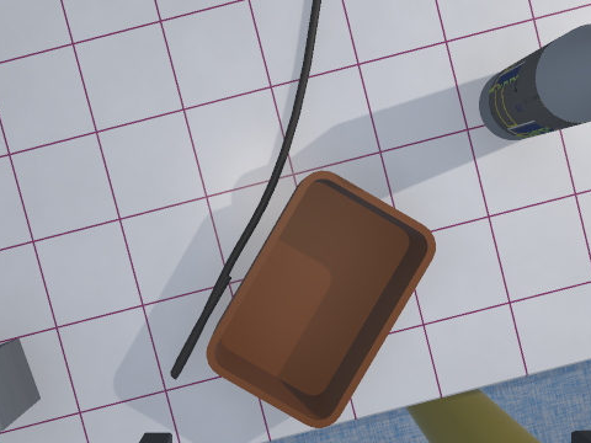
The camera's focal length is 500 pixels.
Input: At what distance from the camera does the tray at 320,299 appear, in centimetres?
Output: 33.4 centimetres
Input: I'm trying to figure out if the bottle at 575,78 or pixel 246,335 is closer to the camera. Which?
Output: the bottle at 575,78
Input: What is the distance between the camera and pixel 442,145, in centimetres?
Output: 33.8 centimetres
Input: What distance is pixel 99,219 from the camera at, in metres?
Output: 0.327 metres
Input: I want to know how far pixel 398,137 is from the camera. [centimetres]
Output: 33.6 centimetres
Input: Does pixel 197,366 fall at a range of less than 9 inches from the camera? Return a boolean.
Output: false
